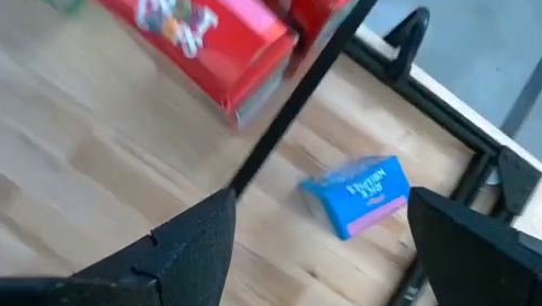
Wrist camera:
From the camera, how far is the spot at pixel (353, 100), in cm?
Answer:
41.2
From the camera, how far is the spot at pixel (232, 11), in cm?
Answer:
12.9
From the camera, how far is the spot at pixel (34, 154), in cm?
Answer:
38.1
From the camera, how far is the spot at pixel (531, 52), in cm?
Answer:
135.0
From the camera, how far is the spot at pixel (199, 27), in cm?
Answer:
12.8
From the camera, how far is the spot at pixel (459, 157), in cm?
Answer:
41.9
